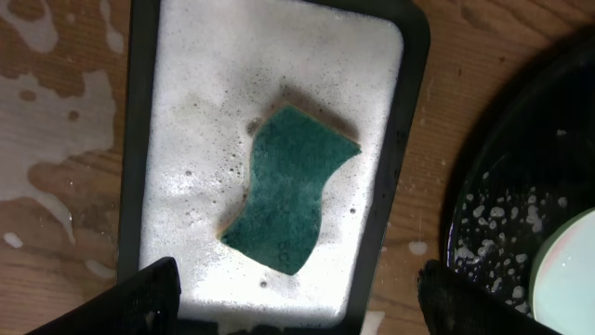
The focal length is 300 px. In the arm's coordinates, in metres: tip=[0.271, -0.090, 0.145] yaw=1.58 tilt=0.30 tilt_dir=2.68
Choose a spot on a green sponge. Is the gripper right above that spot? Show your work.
Green sponge: at (289, 186)
Going straight down, the gripper lands at: (274, 180)
Offset right in the picture ≈ 0.011 m
Offset up in the picture ≈ -0.005 m
Picture right, in the arm's axes = (cos(yaw), sin(yaw)) = (cos(1.58), sin(1.58)) = (-0.009, 1.000)
Picture up, in the arm's axes = (-sin(yaw), cos(yaw)) = (-1.000, -0.009)
Move = offset right * picture right + offset up * picture up = 0.011 * (-0.009, 1.000) + (-0.005) * (-1.000, -0.009) = (0.005, 0.011) m
Target = tip + move = (0.271, -0.090) + (0.005, 0.011) = (0.276, -0.079) m
Distance to move = sqrt(0.005^2 + 0.011^2) = 0.012 m
Lined up (within 0.02 m)? 0.012 < 0.02, so yes
